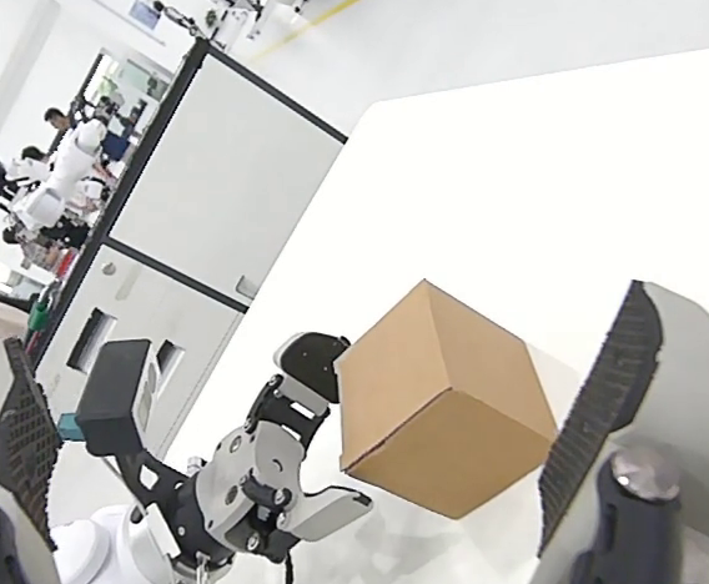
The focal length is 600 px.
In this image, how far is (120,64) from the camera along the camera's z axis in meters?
5.274

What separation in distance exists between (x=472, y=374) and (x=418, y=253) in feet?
0.806

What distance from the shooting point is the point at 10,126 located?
5.133 metres

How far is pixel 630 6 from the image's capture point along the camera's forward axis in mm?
1531

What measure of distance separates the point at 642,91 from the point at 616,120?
23 millimetres

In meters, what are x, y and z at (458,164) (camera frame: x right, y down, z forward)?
(0.089, -0.114, 0.547)

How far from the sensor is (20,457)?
0.313 feet

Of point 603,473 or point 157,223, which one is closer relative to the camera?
point 603,473

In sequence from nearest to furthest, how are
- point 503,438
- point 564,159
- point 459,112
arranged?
point 503,438, point 564,159, point 459,112

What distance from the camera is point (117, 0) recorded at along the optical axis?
516.9 centimetres

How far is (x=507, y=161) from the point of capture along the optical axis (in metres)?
0.480

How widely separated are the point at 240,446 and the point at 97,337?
736mm

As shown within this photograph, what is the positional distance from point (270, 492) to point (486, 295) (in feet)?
0.647

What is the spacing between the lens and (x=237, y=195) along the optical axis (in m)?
1.017

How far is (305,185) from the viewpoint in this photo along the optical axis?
1.048 m

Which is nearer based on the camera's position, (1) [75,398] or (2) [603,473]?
(2) [603,473]

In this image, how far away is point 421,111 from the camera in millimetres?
674

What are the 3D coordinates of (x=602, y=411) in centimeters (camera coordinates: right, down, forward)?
(3.7, 1.9, 9.2)

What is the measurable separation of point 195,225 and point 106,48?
5070 millimetres

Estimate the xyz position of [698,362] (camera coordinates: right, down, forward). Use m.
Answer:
(0.049, 0.010, 0.086)

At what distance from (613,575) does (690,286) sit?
25.8 centimetres

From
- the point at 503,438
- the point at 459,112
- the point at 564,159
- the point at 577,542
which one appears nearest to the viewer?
the point at 577,542

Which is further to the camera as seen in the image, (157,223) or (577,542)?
(157,223)
